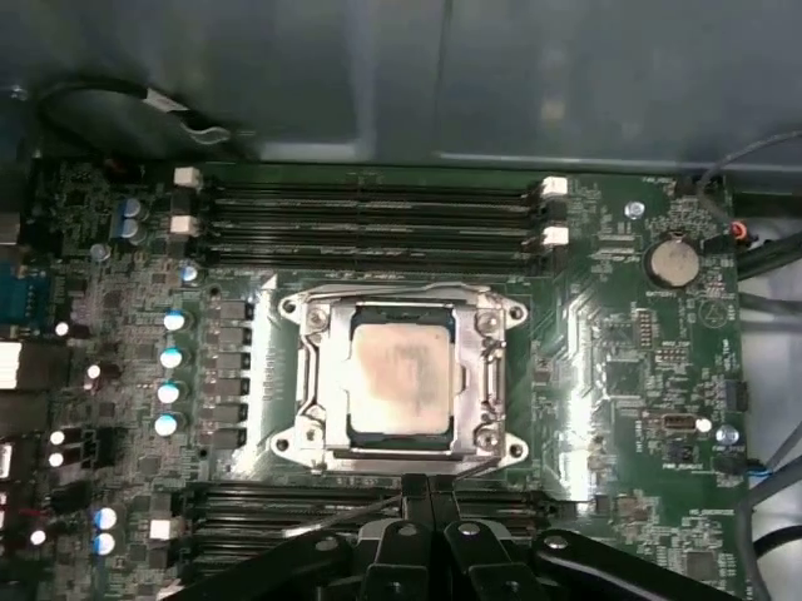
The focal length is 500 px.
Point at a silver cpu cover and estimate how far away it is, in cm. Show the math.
Position in the image: (402, 362)
Edge pixels: (297, 378), (503, 378)
Size in pixels = 503 - 297 = 206 px
True size ≈ 8.2 cm
Depth = focal length × true size / size in pixels = 500 × 8.2 / 206 = 19.9 cm
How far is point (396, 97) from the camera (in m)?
0.166
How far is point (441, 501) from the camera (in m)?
0.136
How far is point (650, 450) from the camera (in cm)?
20.1
